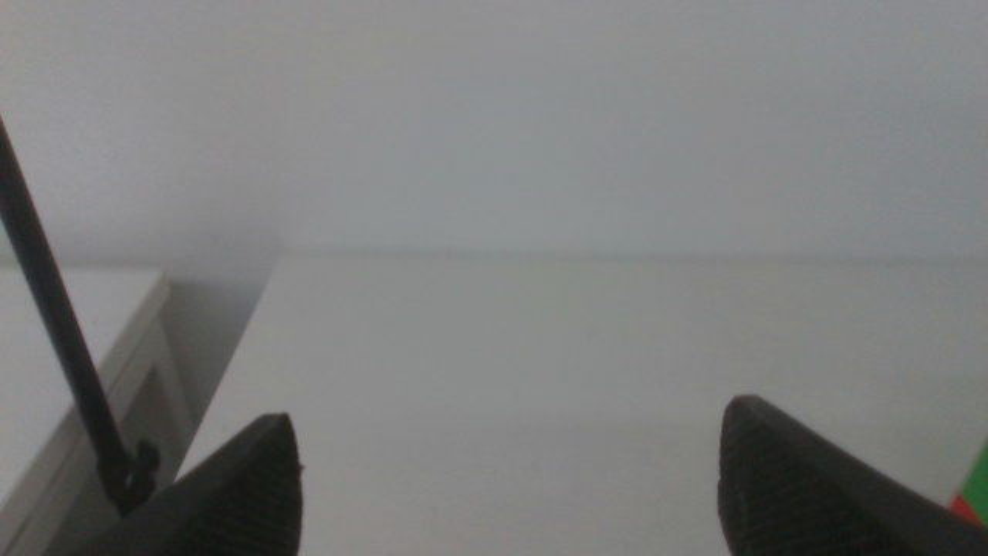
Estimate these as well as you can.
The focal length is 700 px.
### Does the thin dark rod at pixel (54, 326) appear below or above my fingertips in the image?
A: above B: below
A

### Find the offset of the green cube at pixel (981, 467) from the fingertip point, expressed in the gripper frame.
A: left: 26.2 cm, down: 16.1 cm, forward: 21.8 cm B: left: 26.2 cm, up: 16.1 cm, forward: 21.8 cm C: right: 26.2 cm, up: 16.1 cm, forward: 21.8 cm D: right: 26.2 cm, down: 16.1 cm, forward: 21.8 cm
D

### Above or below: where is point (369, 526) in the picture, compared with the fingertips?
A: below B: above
A

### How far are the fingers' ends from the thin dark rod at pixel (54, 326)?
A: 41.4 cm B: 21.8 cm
A

